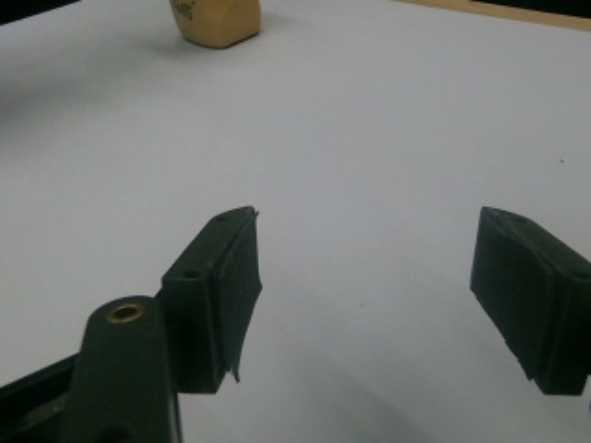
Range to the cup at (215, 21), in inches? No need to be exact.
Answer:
Roughly 14 in from the viewpoint.
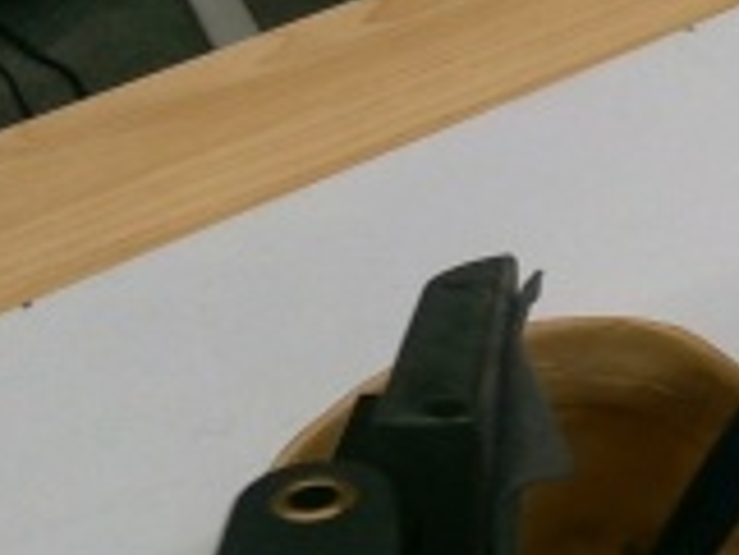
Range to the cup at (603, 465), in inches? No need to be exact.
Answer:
Roughly 6 in from the viewpoint.
